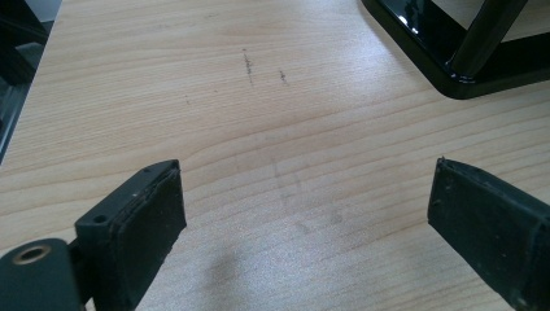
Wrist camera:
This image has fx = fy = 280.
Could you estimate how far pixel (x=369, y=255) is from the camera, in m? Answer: 0.116 meters.
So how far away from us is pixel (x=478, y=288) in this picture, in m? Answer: 0.107 meters.
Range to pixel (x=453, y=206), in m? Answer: 0.078 meters.
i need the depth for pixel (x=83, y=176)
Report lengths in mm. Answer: 147 millimeters.
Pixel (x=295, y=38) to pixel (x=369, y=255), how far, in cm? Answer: 16.1 centimeters.
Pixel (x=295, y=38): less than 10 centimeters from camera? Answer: No.
